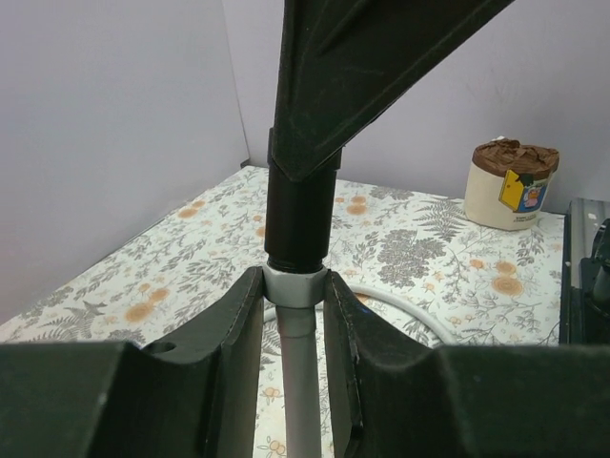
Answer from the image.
Give me the depth of point (431, 46). Measure in centimeters. Roughly is fine. Just the number.
Answer:
9
How much distance separates the camera from point (550, 219), in centimeters? Roughly is fine. Just the number.
Answer:
64
I'd like the distance from the camera to point (123, 253). Measure in centimeters. Roughly is fine. Just the number.
Answer:
69
